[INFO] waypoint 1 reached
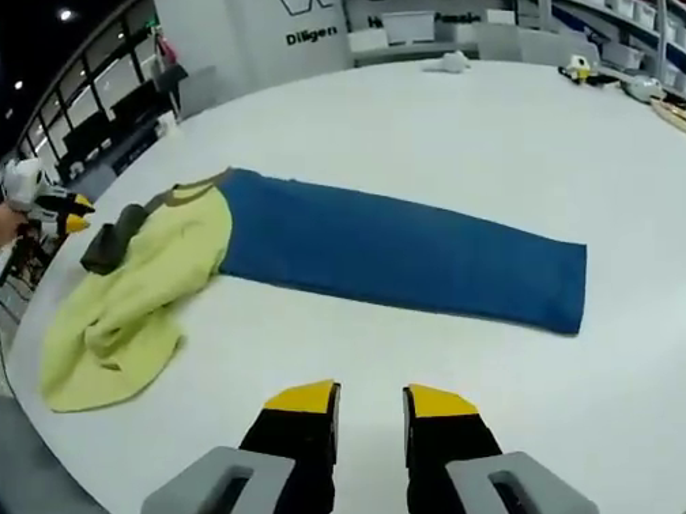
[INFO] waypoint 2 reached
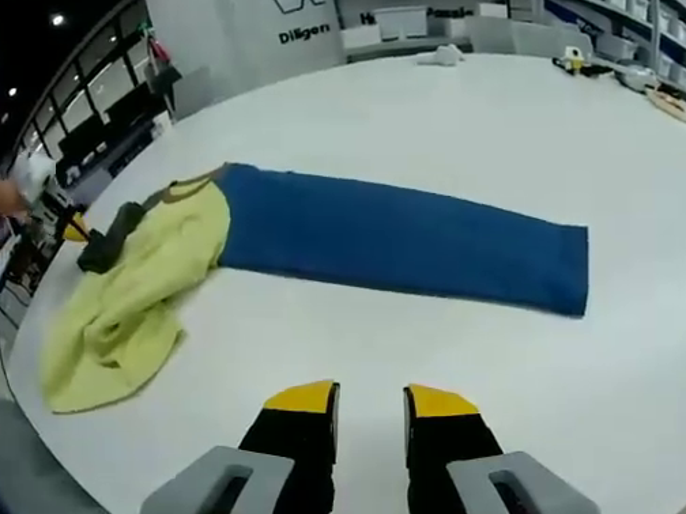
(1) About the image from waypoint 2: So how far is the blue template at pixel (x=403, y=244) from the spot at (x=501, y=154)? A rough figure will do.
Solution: 18 cm
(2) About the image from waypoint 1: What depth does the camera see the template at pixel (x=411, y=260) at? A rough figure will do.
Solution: 21 cm
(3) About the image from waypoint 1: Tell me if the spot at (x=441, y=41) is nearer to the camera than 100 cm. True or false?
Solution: False
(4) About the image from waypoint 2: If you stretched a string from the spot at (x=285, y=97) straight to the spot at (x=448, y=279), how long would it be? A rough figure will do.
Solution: 71 cm
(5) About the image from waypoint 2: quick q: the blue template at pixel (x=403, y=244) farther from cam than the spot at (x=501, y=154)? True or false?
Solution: False
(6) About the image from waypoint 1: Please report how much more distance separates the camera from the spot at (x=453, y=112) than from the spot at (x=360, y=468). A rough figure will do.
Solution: 29 cm
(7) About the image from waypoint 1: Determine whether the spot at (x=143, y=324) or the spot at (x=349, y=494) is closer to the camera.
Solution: The spot at (x=349, y=494)
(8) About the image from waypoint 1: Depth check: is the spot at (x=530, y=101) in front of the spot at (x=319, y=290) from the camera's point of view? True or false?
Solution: False
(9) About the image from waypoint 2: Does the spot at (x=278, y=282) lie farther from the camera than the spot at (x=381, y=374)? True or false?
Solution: True
